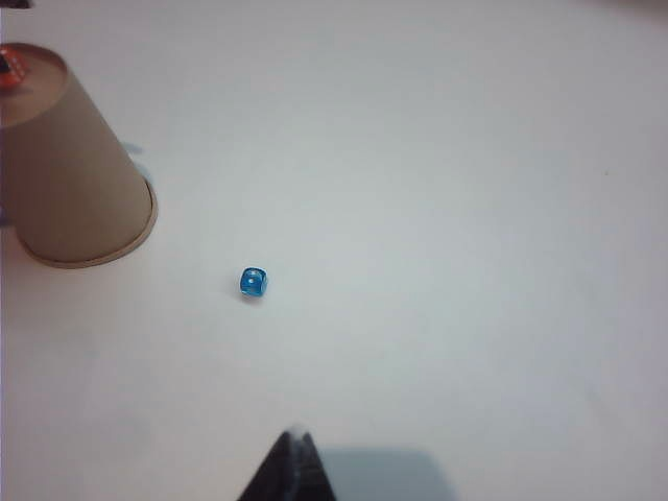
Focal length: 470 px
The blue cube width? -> 1.4 cm
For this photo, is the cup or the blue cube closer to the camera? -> the cup
